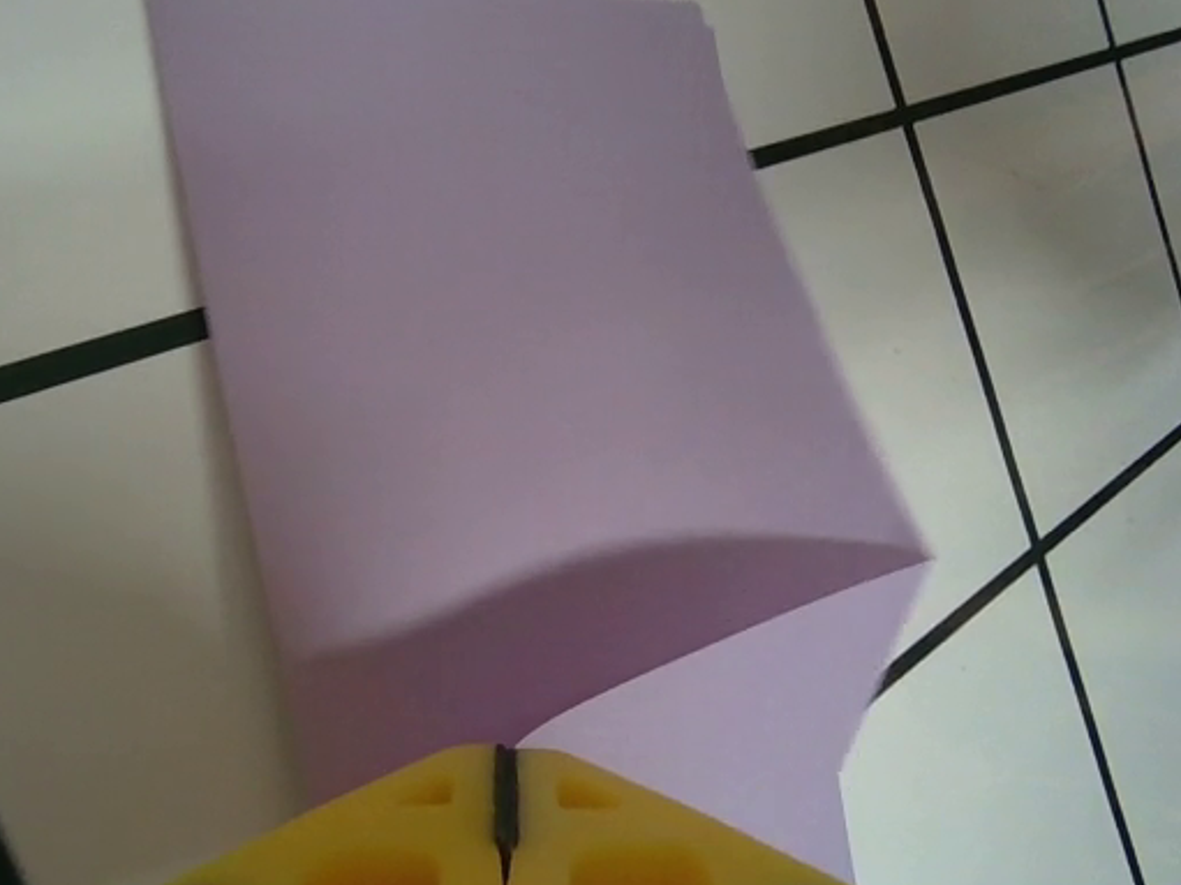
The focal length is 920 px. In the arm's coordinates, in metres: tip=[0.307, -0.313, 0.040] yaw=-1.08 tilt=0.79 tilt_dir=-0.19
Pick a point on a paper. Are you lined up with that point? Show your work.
Paper: at (576, 509)
Spot straight below the gripper: (374, 746)
Error right in the picture ≈ 0.033 m
Error up in the picture ≈ 0.032 m
Picture right, in the arm's axes = (cos(yaw), sin(yaw)) = (cos(-1.08), sin(-1.08)) = (0.471, -0.882)
Picture up, in the arm's axes = (-sin(yaw), cos(yaw)) = (0.882, 0.471)
Move = error right * picture right + error up * picture up = 0.033 * (0.471, -0.882) + 0.032 * (0.882, 0.471) = (0.044, -0.014) m
Target = tip + move = (0.307, -0.313) + (0.044, -0.014) = (0.351, -0.327) m
Distance to move = sqrt(0.044^2 + (-0.014)^2) = 0.046 m
Lined up (within 0.02 m)? 0.046 >= 0.02, so no
